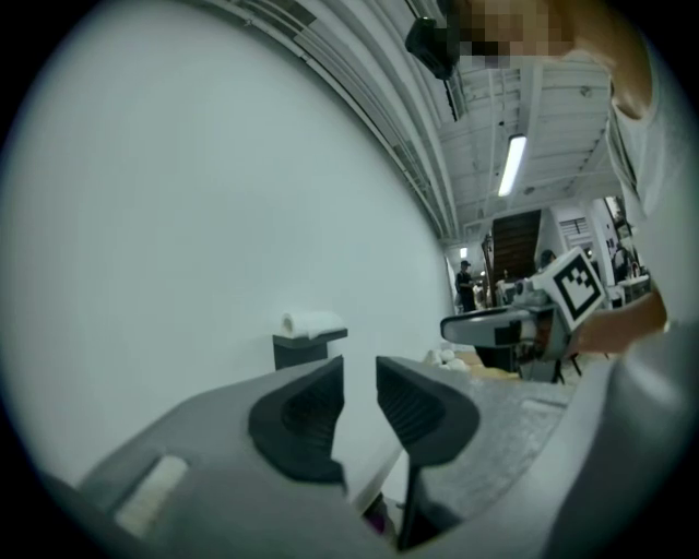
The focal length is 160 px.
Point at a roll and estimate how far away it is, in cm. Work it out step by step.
Pixel: (297, 324)
Edges: (313, 311), (313, 339)
Span in pixels = 339 - 311 = 28 px
Physical span ≈ 6.1 cm
Distance = focal length × physical span / span in pixels = 160 × 6.1 / 28 = 34.9 cm
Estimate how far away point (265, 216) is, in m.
0.38
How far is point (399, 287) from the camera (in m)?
1.04
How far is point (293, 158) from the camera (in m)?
0.47
